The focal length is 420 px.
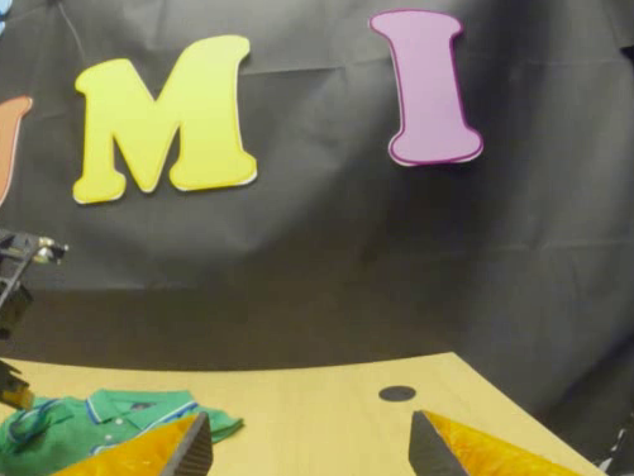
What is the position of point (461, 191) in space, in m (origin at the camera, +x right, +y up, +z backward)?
(0.222, 0.081, -0.594)

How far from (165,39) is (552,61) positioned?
705 millimetres

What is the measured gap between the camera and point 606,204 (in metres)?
0.54

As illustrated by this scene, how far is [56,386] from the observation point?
1.809 feet

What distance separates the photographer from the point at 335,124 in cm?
59.8

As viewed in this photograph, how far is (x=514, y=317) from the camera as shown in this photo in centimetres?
60.9

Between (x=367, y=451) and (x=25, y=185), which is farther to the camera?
(x=25, y=185)

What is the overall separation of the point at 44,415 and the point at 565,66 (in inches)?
40.18

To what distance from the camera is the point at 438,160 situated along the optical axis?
57.1 centimetres

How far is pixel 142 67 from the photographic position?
648 millimetres

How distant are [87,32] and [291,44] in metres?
0.47

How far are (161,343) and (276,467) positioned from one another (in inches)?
14.53

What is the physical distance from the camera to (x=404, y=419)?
1.481 ft

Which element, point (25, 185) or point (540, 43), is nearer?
point (540, 43)

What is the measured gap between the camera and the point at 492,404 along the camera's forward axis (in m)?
0.45

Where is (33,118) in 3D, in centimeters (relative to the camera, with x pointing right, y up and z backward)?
(-59.1, 28.6, -66.2)
